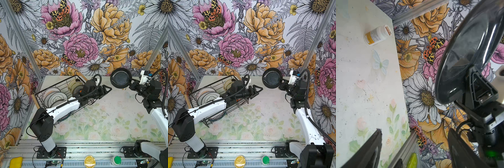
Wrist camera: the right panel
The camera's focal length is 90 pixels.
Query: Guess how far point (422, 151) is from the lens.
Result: 69.8 cm
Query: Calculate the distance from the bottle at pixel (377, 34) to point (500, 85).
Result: 40.2 cm
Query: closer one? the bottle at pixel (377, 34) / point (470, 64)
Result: Point (470, 64)
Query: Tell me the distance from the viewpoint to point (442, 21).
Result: 54.6 cm
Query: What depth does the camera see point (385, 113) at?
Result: 43.1 cm
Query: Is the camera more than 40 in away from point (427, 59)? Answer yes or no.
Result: No
